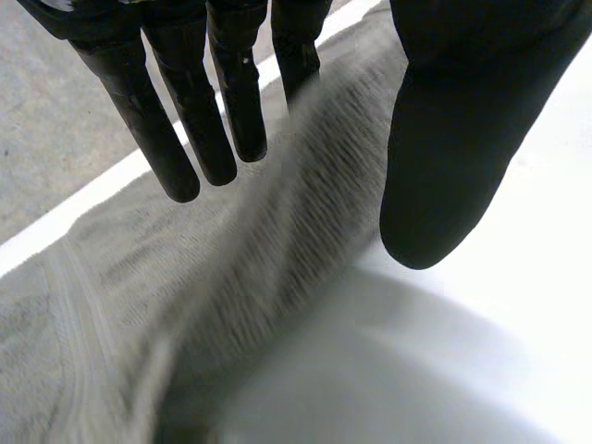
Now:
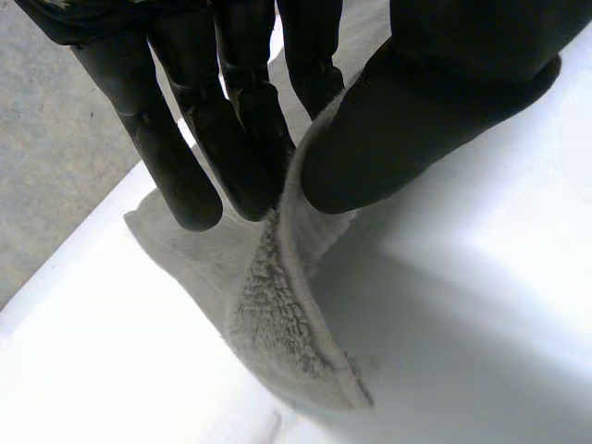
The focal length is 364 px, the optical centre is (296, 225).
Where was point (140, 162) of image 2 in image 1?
[55, 208]
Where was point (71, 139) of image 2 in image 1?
out of view
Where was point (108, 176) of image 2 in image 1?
[14, 219]
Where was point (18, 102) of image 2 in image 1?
out of view
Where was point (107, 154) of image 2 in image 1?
[17, 197]
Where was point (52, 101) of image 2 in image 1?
out of view
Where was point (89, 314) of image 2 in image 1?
out of view
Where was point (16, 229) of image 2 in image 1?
out of view
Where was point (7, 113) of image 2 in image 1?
out of view
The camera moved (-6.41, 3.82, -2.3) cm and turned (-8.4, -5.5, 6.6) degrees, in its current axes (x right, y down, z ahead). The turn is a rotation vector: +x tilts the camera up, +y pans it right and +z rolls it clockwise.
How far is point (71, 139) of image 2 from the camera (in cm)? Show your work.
Match in image 1: out of view, so can't triangulate
Depth by eye ~ 57.2 cm
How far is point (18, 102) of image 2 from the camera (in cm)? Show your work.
Match in image 1: out of view, so can't triangulate
Depth by eye ~ 52.5 cm
